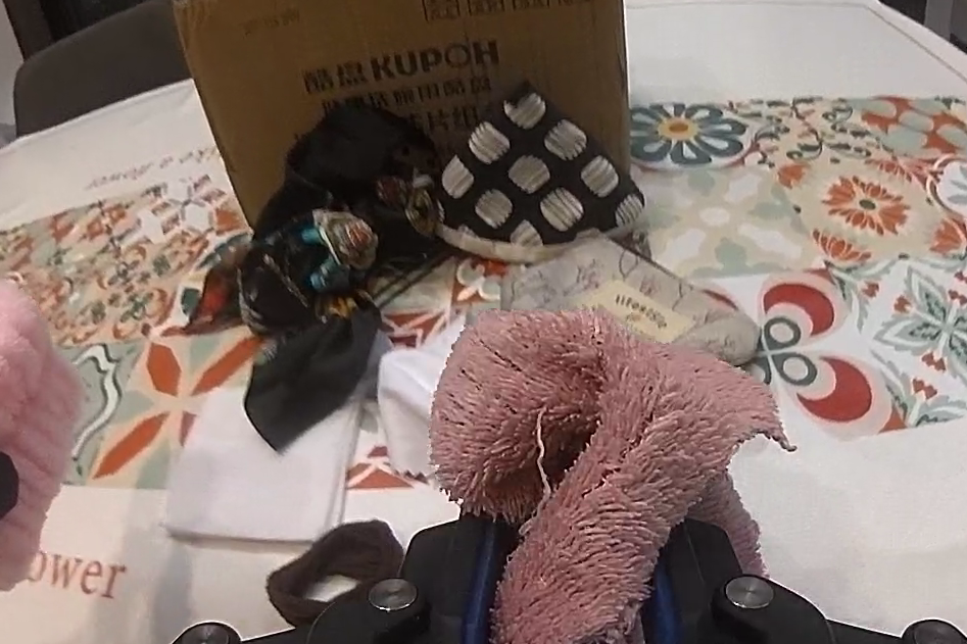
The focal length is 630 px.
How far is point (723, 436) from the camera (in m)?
0.09
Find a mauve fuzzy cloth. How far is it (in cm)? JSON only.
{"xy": [571, 428], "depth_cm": 9.6}
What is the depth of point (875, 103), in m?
0.42
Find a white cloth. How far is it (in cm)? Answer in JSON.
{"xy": [231, 488], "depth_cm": 22.4}
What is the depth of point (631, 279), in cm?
28.3
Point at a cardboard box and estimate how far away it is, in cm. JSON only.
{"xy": [424, 17], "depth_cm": 27.4}
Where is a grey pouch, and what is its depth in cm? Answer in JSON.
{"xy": [599, 276], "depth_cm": 28.5}
